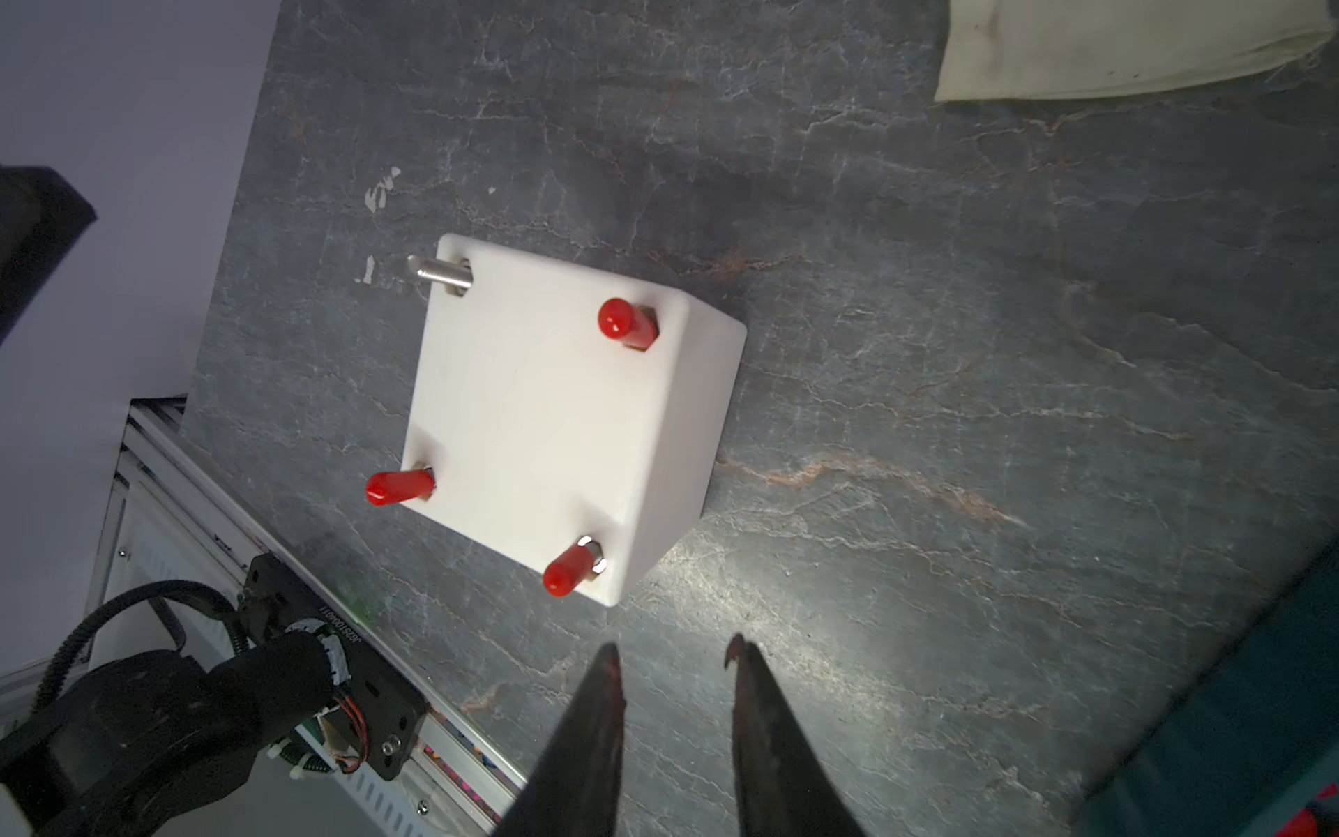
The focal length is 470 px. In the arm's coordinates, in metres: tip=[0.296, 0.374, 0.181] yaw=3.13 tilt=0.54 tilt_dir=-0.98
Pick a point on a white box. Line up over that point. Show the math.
White box: at (565, 431)
Where the gripper would land: (775, 499)
Offset right in the picture ≈ -0.062 m
Offset up in the picture ≈ 0.040 m
Picture right, in the arm's axes = (cos(yaw), sin(yaw)) = (cos(3.13), sin(3.13)) = (-1.000, 0.012)
Picture up, in the arm's axes = (-sin(yaw), cos(yaw)) = (-0.012, -1.000)
Move = offset right · picture right + offset up · picture up = -0.062 · (-1.000, 0.012) + 0.040 · (-0.012, -1.000) = (0.062, -0.041) m
Target = tip + move = (0.296, 0.374) + (0.062, -0.041) = (0.358, 0.333) m
Distance to move = √(0.062² + (-0.041)²) = 0.074 m
Lined up already (within 0.02 m)? 0.074 ≥ 0.02, so no
